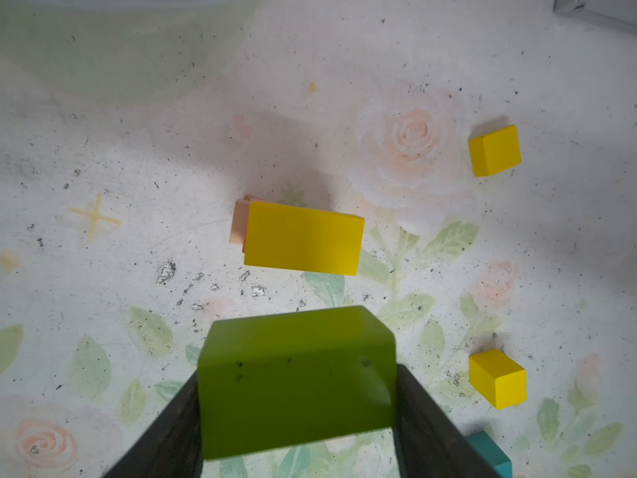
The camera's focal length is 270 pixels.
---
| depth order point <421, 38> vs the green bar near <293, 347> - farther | point <421, 38> |
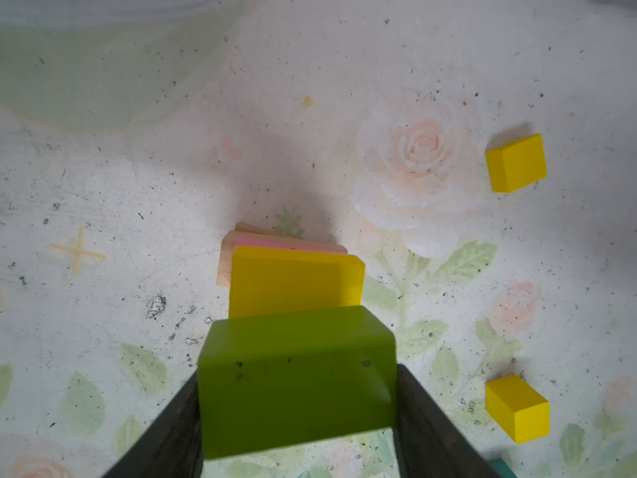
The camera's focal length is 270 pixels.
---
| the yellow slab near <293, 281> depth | 119 millimetres |
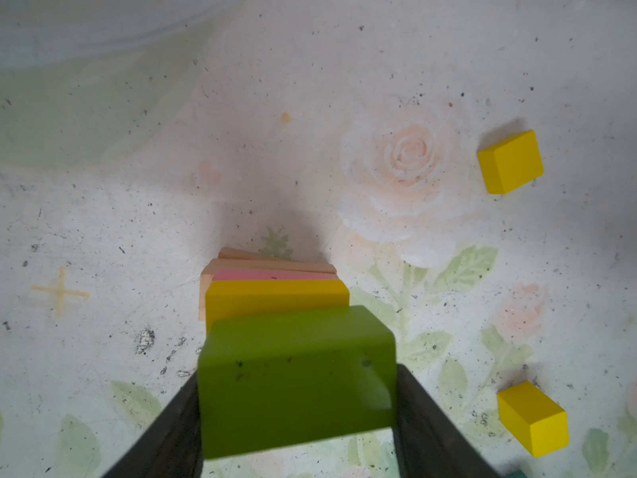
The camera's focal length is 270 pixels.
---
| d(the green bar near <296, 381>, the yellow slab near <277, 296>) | 37 millimetres |
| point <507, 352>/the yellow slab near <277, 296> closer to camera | the yellow slab near <277, 296> |
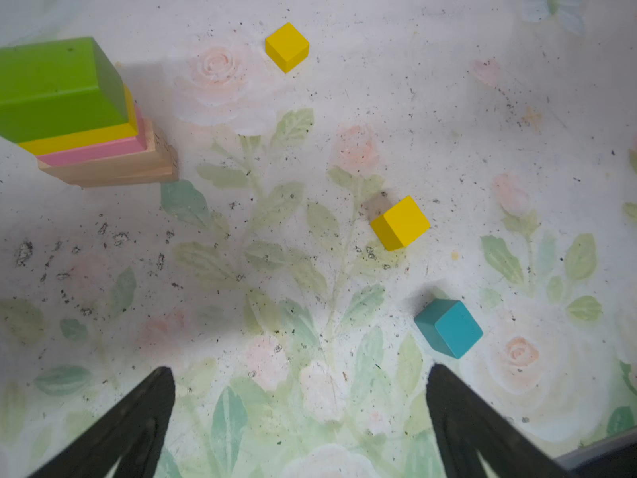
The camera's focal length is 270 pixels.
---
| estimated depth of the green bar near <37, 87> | 116 millimetres |
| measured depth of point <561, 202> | 285 millimetres |
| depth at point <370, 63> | 274 millimetres |
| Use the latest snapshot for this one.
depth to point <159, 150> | 188 millimetres |
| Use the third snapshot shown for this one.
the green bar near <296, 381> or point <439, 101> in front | the green bar near <296, 381> |
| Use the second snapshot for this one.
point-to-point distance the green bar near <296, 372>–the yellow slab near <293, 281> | 44 millimetres |
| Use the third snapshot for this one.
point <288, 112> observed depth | 167 millimetres |
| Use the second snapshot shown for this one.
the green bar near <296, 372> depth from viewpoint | 80 millimetres |
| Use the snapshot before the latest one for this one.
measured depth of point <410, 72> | 176 millimetres |
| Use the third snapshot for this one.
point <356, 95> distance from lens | 173 millimetres |
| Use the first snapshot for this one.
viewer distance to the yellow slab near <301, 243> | 136 millimetres |
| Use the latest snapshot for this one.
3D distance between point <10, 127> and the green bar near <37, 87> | 30 millimetres |
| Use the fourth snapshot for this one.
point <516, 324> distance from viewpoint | 256 millimetres |
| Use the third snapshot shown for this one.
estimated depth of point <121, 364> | 179 millimetres |
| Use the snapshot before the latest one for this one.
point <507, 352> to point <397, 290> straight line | 112 millimetres |
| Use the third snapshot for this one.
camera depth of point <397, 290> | 205 millimetres |
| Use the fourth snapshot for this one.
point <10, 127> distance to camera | 125 millimetres |
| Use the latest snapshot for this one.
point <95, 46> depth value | 126 millimetres |
